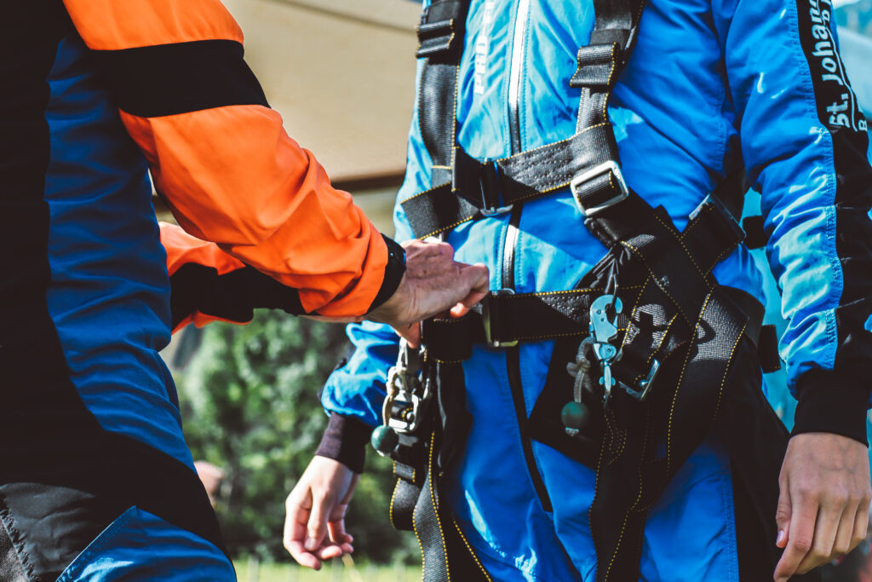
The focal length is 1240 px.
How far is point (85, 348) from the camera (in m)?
1.060
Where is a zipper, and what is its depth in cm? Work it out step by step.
Pixel: (517, 364)
Opposite edges: (512, 210), (546, 510)
Span in pixels = sqrt((546 - 512)^2 + (510 - 210)^2) = 302 px
Physical span ≈ 32.0 cm
Depth = focal length * physical span / span in pixels = 1240 * 32.0 / 302 = 131.4 cm
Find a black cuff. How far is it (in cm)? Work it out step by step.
Pixel: (391, 272)
Opposite edges: (368, 313), (398, 244)
Span in pixels = sqrt((398 - 368)^2 + (313 - 244)^2) = 75 px
Physical span ≈ 7.7 cm
Depth = focal length * physical span / span in pixels = 1240 * 7.7 / 75 = 127.3 cm
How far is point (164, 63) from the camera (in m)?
1.099
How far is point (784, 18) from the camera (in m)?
1.219
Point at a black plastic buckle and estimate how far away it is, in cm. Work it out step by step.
Pixel: (495, 319)
Opposite edges: (493, 291), (496, 347)
Span in pixels = sqrt((496 - 493)^2 + (347 - 291)^2) = 56 px
Physical span ≈ 5.8 cm
Depth = focal length * physical span / span in pixels = 1240 * 5.8 / 56 = 128.4 cm
